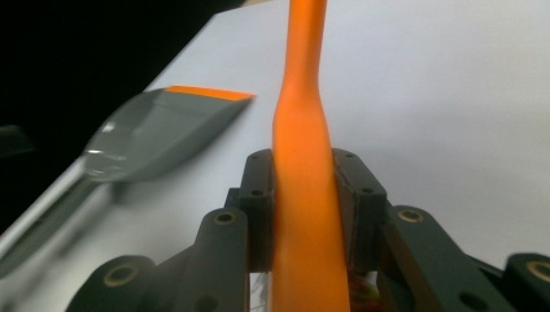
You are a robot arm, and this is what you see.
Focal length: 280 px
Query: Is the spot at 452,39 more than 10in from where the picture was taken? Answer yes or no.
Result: No.
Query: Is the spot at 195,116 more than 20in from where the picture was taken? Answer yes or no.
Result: No.
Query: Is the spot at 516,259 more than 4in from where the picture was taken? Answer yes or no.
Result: No.
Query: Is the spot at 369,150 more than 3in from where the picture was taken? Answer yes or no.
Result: Yes.
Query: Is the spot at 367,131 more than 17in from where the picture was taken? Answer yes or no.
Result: No.
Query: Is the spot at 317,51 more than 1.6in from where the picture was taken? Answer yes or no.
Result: Yes.
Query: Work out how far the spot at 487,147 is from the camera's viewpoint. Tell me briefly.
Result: Looks like 5.4in.
